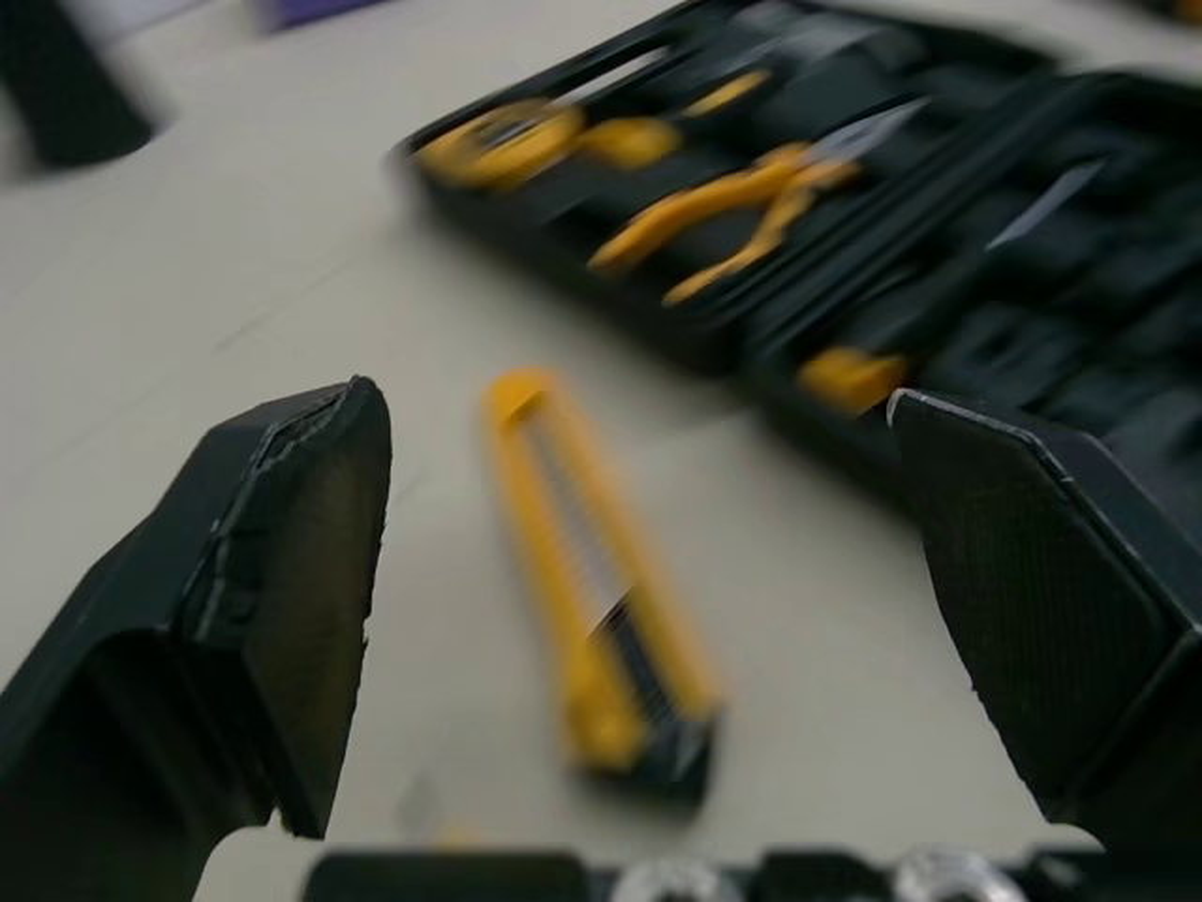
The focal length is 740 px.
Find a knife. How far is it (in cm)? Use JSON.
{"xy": [603, 583], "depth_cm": 20.1}
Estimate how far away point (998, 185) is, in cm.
25.4
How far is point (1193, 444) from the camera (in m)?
0.19
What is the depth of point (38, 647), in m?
0.05
